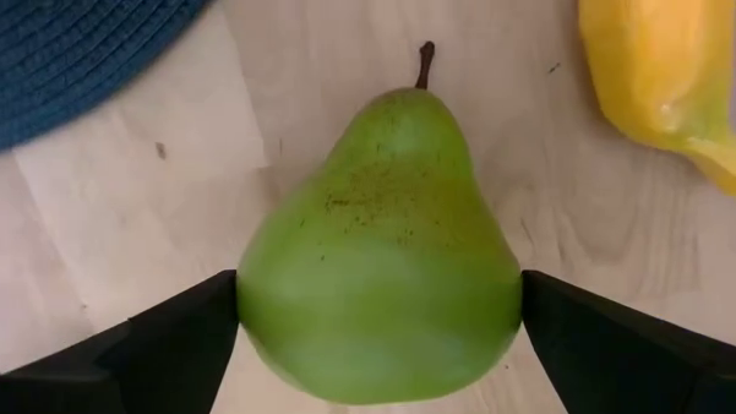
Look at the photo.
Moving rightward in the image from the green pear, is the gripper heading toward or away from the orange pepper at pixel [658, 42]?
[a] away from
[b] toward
b
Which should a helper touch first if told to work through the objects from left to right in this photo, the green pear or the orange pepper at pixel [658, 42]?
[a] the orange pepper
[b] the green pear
b
